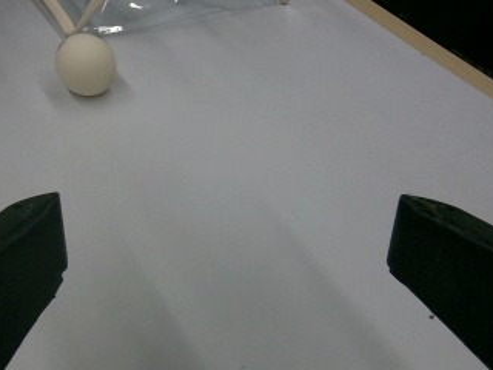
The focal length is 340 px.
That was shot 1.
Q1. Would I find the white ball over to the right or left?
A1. left

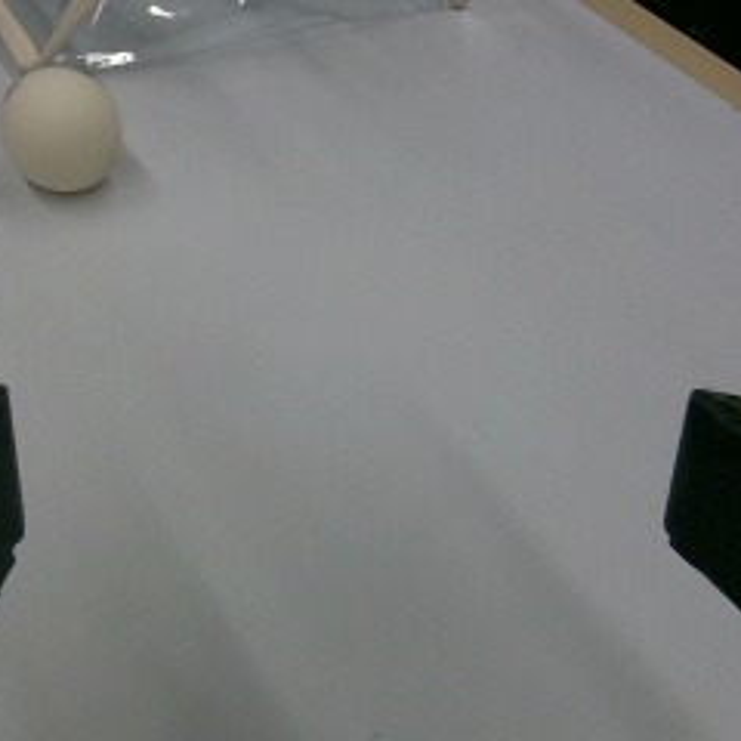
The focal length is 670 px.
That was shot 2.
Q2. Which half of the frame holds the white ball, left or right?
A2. left

